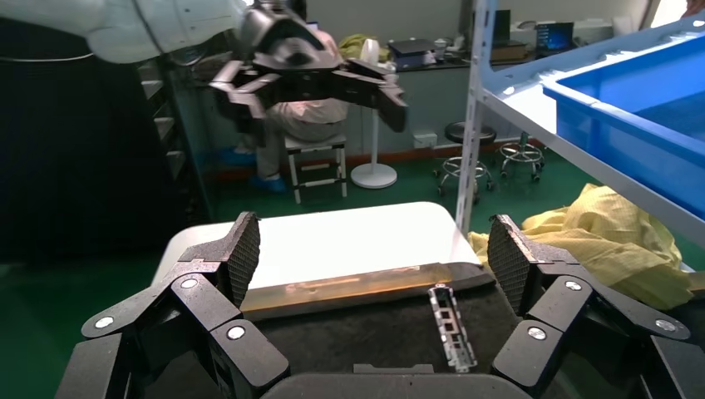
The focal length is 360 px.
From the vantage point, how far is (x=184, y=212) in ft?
6.18

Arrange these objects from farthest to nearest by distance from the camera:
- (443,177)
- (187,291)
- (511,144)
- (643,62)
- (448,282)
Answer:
(511,144)
(443,177)
(448,282)
(643,62)
(187,291)

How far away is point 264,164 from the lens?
2454mm

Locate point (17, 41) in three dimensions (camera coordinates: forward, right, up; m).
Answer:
(1.381, -1.295, 0.623)

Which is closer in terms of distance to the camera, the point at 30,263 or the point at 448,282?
the point at 448,282

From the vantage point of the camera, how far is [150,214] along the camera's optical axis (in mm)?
1863

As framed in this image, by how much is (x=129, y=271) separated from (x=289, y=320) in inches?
72.34

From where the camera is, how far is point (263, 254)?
0.67 meters

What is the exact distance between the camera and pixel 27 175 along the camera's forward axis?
1665 millimetres

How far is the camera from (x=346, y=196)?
7.965ft

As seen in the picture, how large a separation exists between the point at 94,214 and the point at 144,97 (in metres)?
0.71

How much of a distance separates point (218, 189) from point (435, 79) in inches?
65.84

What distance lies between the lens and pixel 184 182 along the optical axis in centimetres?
188.0

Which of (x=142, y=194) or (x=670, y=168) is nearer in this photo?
(x=670, y=168)

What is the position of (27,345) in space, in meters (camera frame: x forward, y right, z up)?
(1.578, -1.435, -0.623)

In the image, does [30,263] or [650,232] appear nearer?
[650,232]

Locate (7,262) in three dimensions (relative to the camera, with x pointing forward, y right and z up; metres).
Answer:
(1.905, -1.844, -0.312)

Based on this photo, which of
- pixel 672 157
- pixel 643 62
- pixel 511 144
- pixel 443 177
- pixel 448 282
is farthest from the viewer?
pixel 511 144

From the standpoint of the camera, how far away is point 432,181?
2580mm

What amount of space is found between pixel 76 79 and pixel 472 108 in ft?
5.34

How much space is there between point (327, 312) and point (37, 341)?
1.79 metres

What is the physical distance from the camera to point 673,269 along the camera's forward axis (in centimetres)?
56.2

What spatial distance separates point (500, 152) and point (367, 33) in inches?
53.18
